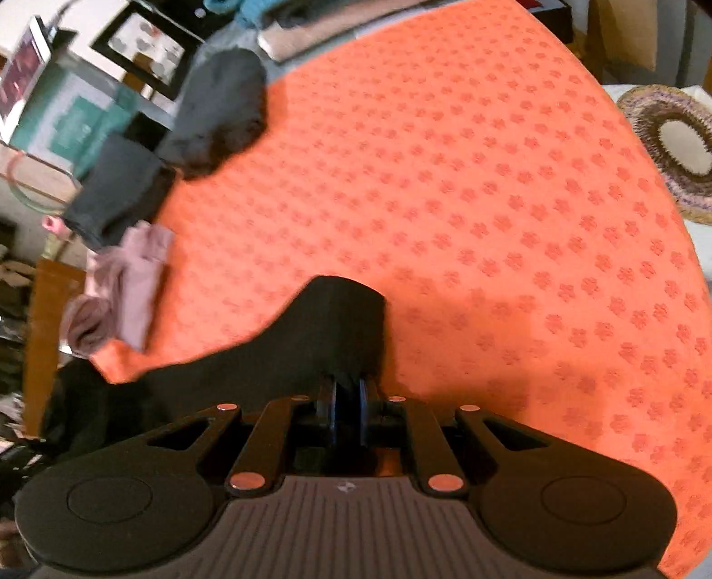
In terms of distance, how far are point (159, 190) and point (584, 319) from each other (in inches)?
20.98

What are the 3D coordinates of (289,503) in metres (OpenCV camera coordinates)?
(-0.011, 0.036, 0.048)

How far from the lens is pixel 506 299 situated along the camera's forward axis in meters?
0.203

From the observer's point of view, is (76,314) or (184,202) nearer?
(76,314)

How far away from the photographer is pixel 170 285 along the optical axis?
1.260ft

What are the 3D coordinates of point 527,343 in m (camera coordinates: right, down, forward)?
(0.107, 0.033, 0.190)

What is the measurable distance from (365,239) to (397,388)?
0.386 ft

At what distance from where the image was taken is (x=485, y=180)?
0.232 m

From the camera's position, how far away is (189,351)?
0.335m

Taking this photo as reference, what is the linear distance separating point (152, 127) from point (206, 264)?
11.69 inches

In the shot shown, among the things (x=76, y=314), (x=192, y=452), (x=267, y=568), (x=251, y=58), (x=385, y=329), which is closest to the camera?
(x=267, y=568)

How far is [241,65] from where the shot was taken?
0.384 m

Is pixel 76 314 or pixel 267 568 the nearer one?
pixel 267 568

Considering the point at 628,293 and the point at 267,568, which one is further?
the point at 628,293

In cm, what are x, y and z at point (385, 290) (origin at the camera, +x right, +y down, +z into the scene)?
(2.1, 0.1, 24.5)

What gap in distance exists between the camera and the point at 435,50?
0.955 ft

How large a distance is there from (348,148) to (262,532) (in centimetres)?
31.4

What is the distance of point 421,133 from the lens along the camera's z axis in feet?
0.887

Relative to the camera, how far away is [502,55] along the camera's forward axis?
0.256 meters

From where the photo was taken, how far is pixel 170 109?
0.584 meters

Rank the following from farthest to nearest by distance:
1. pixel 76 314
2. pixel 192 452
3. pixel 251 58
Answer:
pixel 251 58
pixel 76 314
pixel 192 452

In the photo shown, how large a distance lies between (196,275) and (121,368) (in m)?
0.218

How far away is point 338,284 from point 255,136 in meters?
0.273
